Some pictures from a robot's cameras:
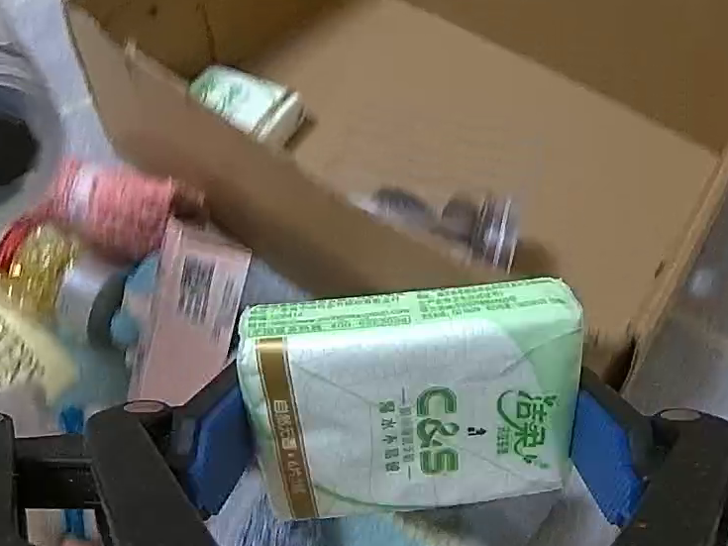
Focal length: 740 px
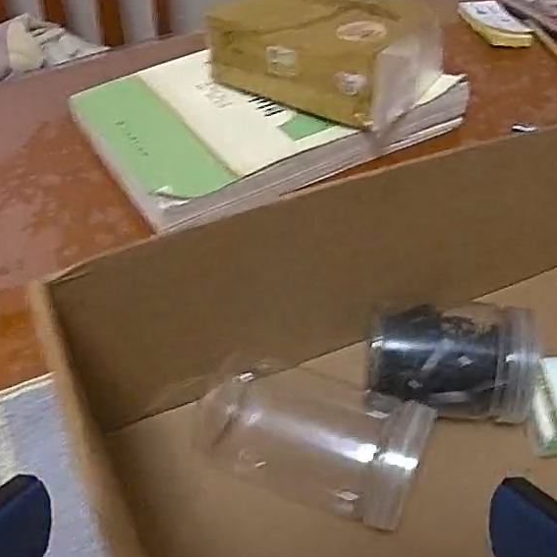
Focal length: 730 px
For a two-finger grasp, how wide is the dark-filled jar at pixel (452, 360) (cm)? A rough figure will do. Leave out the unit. 5
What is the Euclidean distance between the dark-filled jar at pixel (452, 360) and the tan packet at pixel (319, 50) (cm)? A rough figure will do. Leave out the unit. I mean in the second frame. 21
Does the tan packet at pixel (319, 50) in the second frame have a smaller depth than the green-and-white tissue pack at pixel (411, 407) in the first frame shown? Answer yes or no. no
